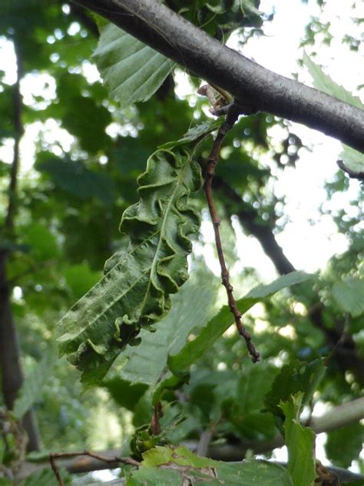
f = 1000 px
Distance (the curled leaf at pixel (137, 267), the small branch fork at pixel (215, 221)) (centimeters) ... 3.2
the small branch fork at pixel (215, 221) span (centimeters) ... 9.1
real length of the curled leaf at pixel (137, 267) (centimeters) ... 8.7
